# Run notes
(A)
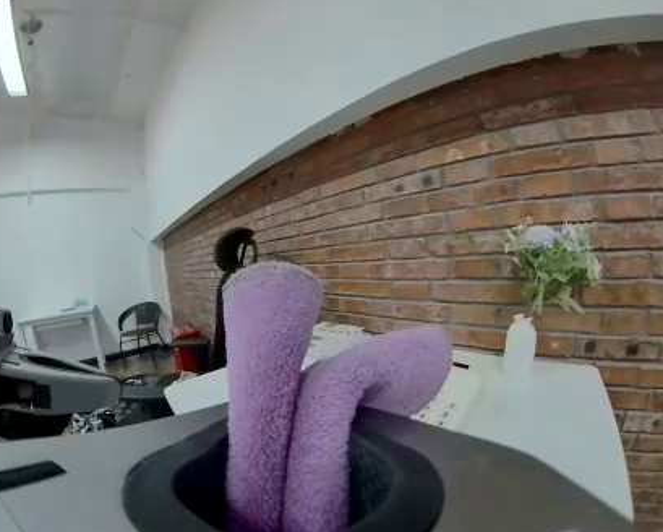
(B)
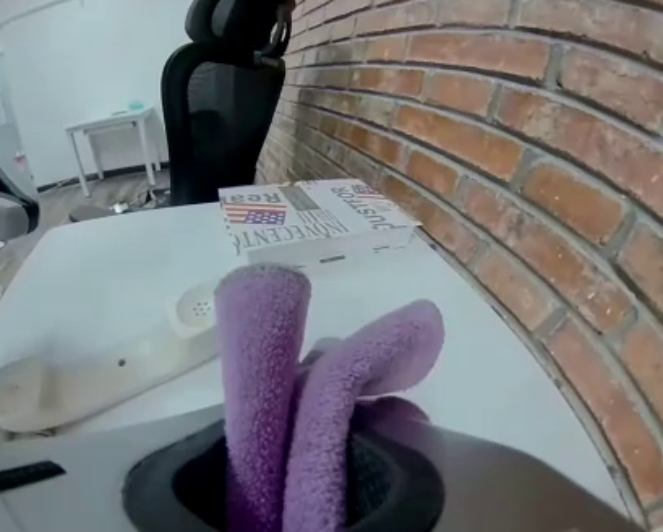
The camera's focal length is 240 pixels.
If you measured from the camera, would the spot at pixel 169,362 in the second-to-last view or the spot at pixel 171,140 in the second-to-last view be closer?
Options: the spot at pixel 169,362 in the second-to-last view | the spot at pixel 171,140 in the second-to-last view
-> the spot at pixel 171,140 in the second-to-last view
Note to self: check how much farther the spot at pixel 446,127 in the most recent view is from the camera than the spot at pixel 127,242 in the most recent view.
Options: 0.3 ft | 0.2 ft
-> 0.2 ft
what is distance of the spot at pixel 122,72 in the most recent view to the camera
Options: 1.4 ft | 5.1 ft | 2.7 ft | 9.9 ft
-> 5.1 ft
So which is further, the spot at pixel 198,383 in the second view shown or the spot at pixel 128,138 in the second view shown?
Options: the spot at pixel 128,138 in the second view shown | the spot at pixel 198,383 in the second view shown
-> the spot at pixel 128,138 in the second view shown
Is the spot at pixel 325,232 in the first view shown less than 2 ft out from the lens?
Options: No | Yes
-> No
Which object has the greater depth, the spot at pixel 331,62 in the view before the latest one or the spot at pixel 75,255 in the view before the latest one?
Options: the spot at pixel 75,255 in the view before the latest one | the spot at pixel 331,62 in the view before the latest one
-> the spot at pixel 75,255 in the view before the latest one
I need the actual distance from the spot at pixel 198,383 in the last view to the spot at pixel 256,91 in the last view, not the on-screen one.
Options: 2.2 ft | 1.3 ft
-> 2.2 ft
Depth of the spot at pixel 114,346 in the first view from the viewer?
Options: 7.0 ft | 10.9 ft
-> 7.0 ft
